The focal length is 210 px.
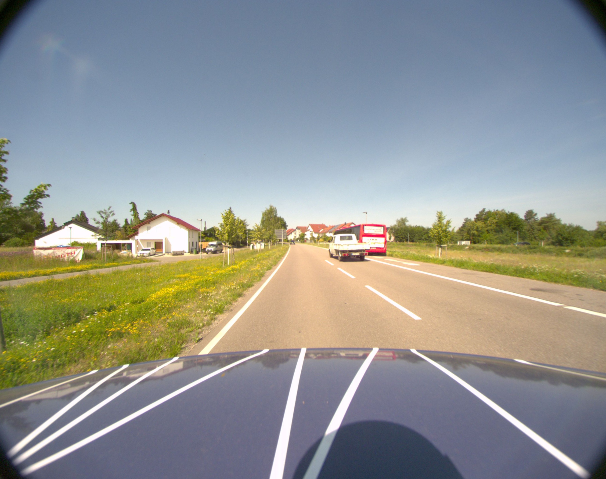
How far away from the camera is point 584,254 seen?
1491 inches

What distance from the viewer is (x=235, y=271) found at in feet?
35.5

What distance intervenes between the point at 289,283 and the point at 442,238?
14224 millimetres

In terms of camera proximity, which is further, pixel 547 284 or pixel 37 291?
pixel 37 291

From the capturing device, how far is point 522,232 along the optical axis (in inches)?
3091

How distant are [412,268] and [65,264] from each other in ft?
97.0

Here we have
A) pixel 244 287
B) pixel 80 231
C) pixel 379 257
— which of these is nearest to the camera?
pixel 244 287

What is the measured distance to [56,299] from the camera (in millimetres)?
8345

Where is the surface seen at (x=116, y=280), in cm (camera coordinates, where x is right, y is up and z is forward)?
(-973, -201, 1104)

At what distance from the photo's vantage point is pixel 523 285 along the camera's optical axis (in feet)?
24.3

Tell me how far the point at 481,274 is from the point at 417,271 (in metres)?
2.65

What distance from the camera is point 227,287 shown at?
7.73m

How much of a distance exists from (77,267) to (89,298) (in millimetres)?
14319

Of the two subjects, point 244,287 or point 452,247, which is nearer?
point 244,287

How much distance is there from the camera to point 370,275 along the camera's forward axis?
31.6ft

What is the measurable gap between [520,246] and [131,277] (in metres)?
71.5

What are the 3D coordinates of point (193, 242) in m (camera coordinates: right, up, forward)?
(-25.84, -0.19, 49.56)

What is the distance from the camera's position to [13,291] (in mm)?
8618

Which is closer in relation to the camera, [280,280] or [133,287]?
[280,280]

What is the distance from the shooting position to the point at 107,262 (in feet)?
67.9

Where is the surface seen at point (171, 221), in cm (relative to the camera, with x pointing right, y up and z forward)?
(-2768, 425, 4435)

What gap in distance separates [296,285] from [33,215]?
21.6 feet

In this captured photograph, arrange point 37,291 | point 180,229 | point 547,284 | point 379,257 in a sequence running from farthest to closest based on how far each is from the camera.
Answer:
1. point 180,229
2. point 379,257
3. point 37,291
4. point 547,284
